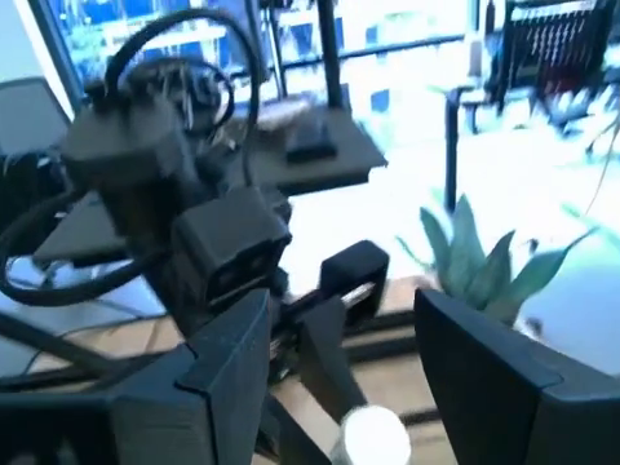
Please give the three-axis offset from the jaws to the white cap at [373, 441]. (in mm) A rough figure will do.
right 16 / down 83 / forward 33

